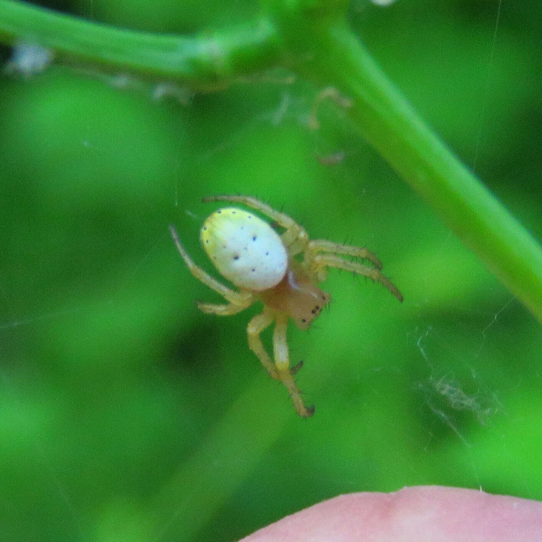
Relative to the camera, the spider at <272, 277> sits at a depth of 0.043 meters.
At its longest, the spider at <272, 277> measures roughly 0.010 meters.
